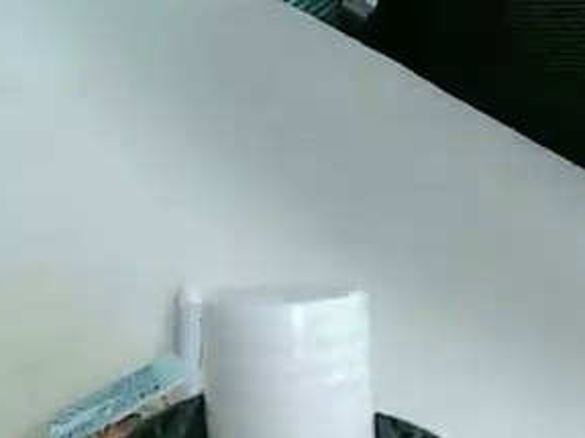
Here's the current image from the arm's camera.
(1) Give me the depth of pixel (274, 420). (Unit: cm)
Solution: roughly 12cm
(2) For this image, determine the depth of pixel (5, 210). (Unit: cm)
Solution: roughly 44cm
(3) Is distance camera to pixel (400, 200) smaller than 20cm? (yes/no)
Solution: no
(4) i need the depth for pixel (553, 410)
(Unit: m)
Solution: roughly 0.39m
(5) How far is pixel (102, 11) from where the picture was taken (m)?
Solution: roughly 0.53m
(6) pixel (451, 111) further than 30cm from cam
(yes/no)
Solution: yes
